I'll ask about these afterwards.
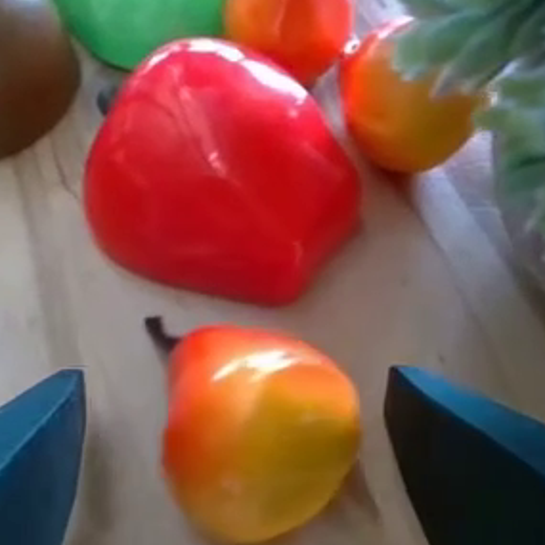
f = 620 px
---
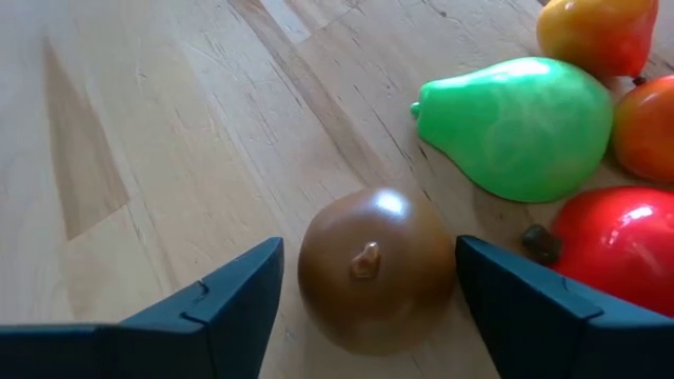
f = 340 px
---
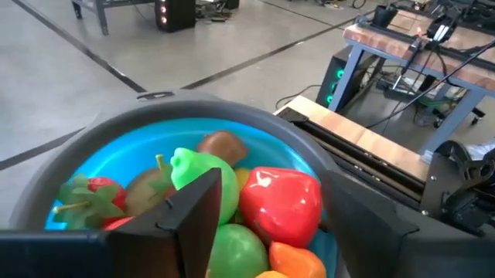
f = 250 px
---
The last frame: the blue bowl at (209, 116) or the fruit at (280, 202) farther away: The blue bowl
